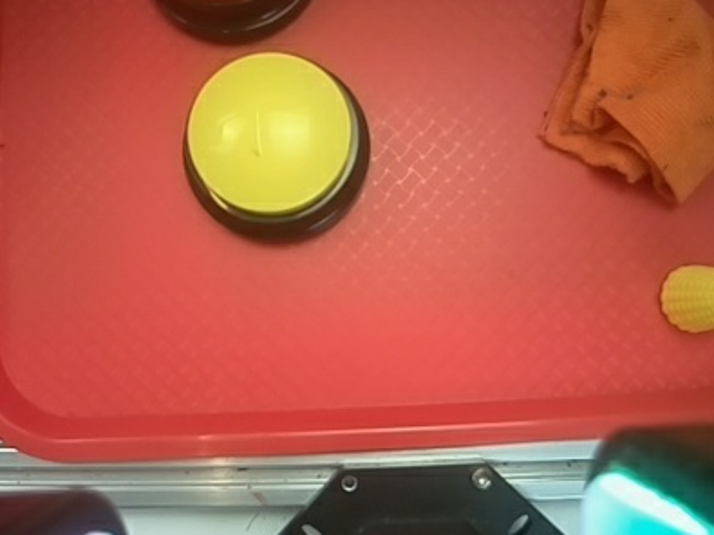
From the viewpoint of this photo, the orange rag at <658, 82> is 26.7 cm away.
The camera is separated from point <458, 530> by 25.0 cm.
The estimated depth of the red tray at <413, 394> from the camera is 28.3 cm.
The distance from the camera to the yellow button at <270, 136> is 25.9 cm.
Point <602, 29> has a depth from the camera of 27.8 cm.
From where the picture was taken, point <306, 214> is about 26.8 cm away.
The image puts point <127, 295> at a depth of 28.6 cm.
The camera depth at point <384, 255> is 29.0 cm.
